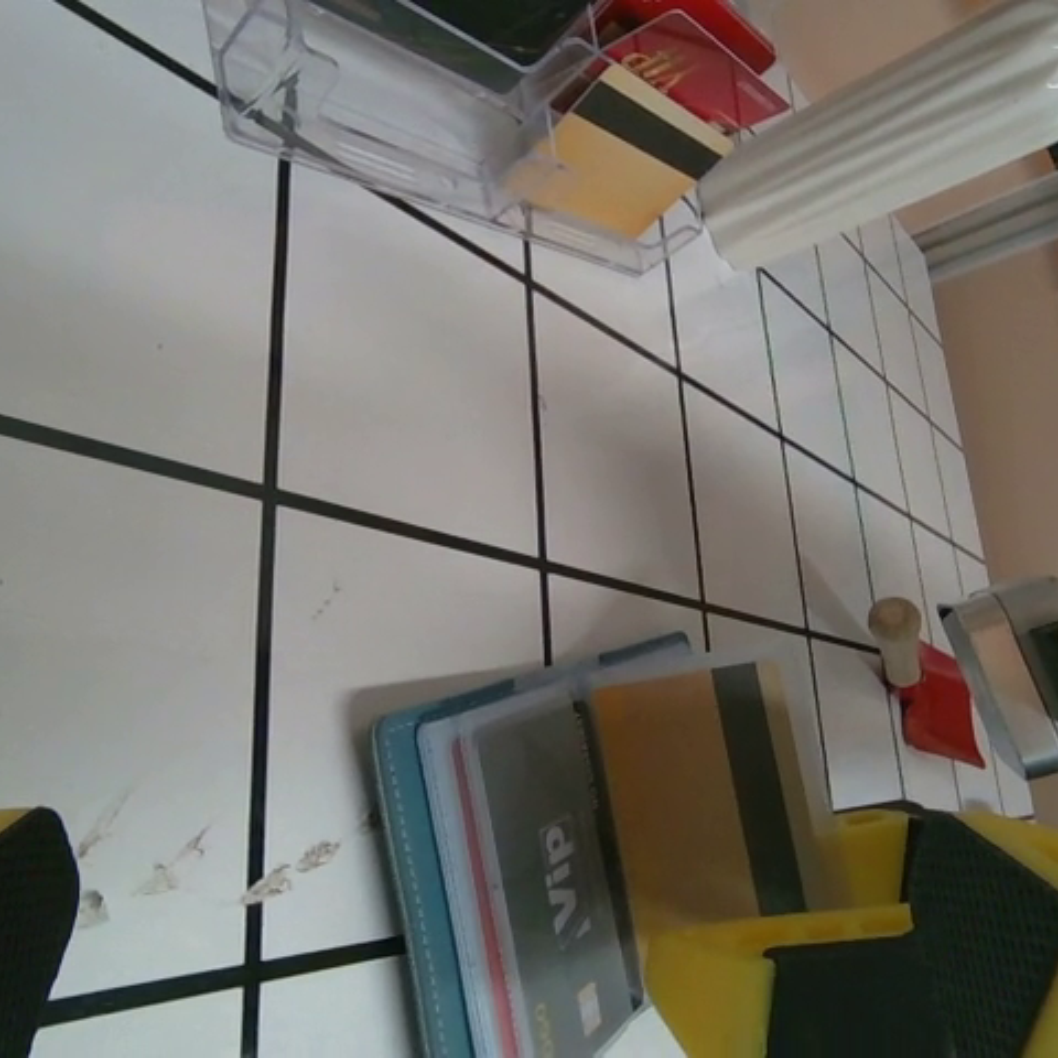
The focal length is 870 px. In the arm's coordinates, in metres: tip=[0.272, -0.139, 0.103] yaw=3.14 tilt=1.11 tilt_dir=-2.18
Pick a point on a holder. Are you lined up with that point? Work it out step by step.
Holder: pixel (408, 882)
Going straight down, the gripper lands at: (87, 855)
Offset right in the image ≈ 0.070 m
Offset up in the image ≈ -0.005 m
Image right, in the arm's axes = (cos(yaw), sin(yaw)) = (cos(3.14), sin(3.14)) = (-1.000, 0.002)
Image up, in the arm's axes = (-sin(yaw), cos(yaw)) = (-0.002, -1.000)
Move = offset right · image right + offset up · image up = 0.070 · (-1.000, 0.002) + (-0.005) · (-0.002, -1.000) = (-0.070, 0.005) m
Goal = tip + move = (0.272, -0.139) + (-0.070, 0.005) = (0.202, -0.134) m
Distance to move = √((-0.070)² + 0.005²) = 0.070 m
Lined up (within 0.02 m)? 0.070 ≥ 0.02, so no
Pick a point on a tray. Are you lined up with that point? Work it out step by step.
Tray: pixel (353, 111)
Going straight down, the gripper lands at: (87, 855)
Offset right in the image ≈ 0.040 m
Offset up in the image ≈ 0.198 m
Image right, in the arm's axes = (cos(yaw), sin(yaw)) = (cos(3.14), sin(3.14)) = (-1.000, 0.002)
Image up, in the arm's axes = (-sin(yaw), cos(yaw)) = (-0.002, -1.000)
Move = offset right · image right + offset up · image up = 0.040 · (-1.000, 0.002) + 0.198 · (-0.002, -1.000) = (-0.040, -0.198) m
Goal = tip + move = (0.272, -0.139) + (-0.040, -0.198) = (0.232, -0.337) m
Distance to move = √((-0.040)² + (-0.198)²) = 0.202 m
Lined up (within 0.02 m)? 0.202 ≥ 0.02, so no
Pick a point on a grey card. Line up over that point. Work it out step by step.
Grey card: pixel (552, 882)
Going straight down, the gripper lands at: (87, 855)
Offset right in the image ≈ 0.115 m
Offset up in the image ≈ -0.006 m
Image right, in the arm's axes = (cos(yaw), sin(yaw)) = (cos(3.14), sin(3.14)) = (-1.000, 0.002)
Image up, in the arm's axes = (-sin(yaw), cos(yaw)) = (-0.002, -1.000)
Move = offset right · image right + offset up · image up = 0.115 · (-1.000, 0.002) + (-0.006) · (-0.002, -1.000) = (-0.115, 0.006) m
Goal = tip + move = (0.272, -0.139) + (-0.115, 0.006) = (0.157, -0.133) m
Distance to move = √((-0.115)² + 0.006²) = 0.115 m
Lined up before the move (within 0.02 m)? 0.115 ≥ 0.02, so no
